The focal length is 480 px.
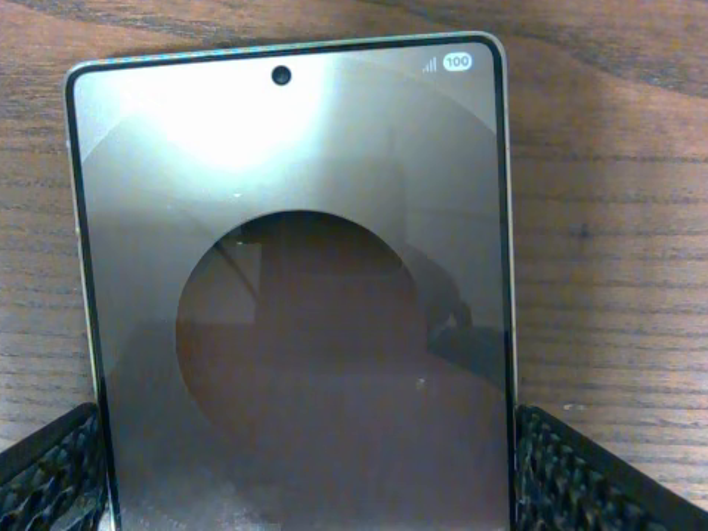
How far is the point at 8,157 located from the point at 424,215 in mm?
81

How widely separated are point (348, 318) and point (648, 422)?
6.7 cm

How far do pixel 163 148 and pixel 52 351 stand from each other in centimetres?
4.7

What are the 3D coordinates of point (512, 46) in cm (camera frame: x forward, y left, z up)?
(9.5, -3.0, 4.2)

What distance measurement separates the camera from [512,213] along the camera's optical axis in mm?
93

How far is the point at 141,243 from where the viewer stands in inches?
3.36

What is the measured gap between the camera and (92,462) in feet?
0.283

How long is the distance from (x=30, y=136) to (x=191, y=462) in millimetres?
70

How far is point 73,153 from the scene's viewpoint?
85 millimetres

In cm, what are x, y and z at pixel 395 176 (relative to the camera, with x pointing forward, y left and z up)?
(8.8, -0.7, 1.6)

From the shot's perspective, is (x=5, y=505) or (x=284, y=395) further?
(x=284, y=395)

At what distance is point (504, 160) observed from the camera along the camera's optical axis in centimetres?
9.0

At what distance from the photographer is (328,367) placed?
91mm

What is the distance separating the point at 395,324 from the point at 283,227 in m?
0.028

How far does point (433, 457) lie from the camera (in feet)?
0.309

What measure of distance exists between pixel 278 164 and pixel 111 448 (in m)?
0.063

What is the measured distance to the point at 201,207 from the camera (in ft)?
0.280

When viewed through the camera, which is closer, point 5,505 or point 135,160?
point 5,505

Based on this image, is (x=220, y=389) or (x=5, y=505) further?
(x=220, y=389)

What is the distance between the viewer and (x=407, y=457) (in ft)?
0.307

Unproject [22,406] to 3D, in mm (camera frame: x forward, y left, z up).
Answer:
(92, 67, -29)
